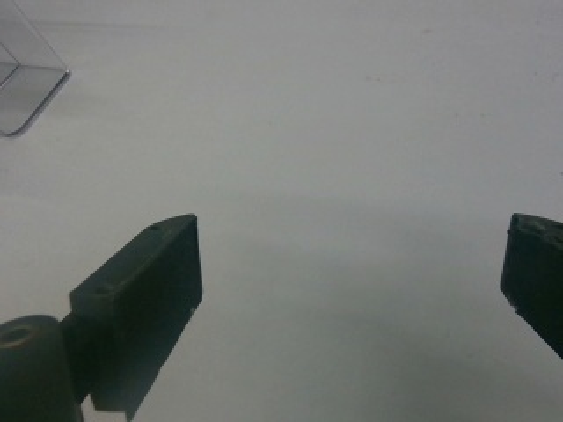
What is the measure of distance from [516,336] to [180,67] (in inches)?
8.94

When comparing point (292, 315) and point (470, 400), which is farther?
point (292, 315)

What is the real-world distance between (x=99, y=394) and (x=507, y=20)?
257 mm

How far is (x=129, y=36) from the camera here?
27.0 centimetres

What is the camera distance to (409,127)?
18.4 centimetres

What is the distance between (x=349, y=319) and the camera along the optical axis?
143 millimetres

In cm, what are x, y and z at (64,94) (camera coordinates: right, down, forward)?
(-13.4, -7.3, 24.8)

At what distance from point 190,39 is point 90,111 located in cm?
7.8

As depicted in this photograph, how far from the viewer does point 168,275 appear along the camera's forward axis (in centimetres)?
8.3

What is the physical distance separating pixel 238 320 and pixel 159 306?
0.251 feet

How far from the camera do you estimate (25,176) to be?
216 mm

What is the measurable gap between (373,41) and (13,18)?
0.703 feet

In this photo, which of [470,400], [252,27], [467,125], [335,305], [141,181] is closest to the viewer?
[470,400]

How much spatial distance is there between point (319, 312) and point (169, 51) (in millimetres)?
196

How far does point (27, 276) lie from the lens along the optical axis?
182 mm

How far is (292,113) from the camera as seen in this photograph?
0.20 m

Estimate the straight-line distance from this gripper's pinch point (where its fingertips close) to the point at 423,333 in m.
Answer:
0.06

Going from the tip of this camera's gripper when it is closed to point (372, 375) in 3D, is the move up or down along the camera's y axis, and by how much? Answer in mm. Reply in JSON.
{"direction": "down", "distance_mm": 51}

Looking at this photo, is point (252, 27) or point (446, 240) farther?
point (252, 27)

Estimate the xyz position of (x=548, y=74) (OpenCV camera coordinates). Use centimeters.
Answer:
(13.7, -7.0, 18.4)

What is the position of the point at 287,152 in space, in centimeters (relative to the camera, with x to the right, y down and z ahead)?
(0.4, -2.9, 19.1)

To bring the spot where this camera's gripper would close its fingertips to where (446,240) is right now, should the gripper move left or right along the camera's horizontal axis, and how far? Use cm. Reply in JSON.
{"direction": "right", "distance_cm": 4.8}

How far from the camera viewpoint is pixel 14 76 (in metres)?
0.27

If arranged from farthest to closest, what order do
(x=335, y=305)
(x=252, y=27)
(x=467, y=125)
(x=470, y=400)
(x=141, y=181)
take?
(x=252, y=27) → (x=141, y=181) → (x=467, y=125) → (x=335, y=305) → (x=470, y=400)

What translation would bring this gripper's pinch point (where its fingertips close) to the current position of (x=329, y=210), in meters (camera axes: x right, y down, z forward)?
(0.003, -0.007, 0.058)

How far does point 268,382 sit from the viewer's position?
5.42 inches
